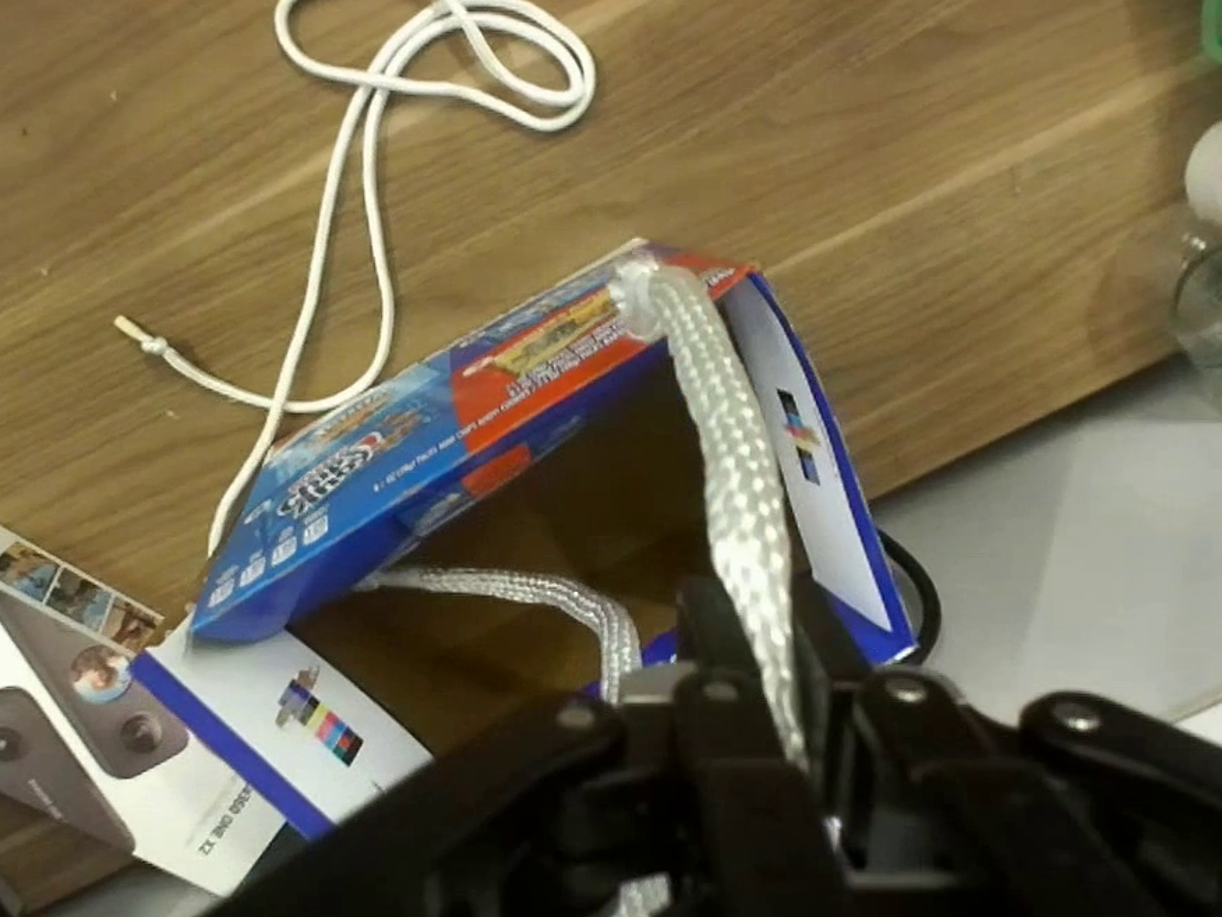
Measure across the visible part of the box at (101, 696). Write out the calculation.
Physical size ≈ 12.3 cm
Endpoints: (39, 809), (149, 610)
Size in pixels = √((149 − 39)² + (809 − 610)²) = 227 px
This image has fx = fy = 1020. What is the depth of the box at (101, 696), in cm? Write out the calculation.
Depth = focal length × physical size ÷ size in pixels = 1020 × 12.3 ÷ 227 = 55.3 cm
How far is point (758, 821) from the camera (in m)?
0.094
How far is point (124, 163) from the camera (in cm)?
51.4
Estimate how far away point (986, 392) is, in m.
0.608
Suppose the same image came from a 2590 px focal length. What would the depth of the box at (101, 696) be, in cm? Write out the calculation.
Depth = focal length × physical size ÷ size in pixels = 2590 × 12.3 ÷ 227 = 140.3 cm
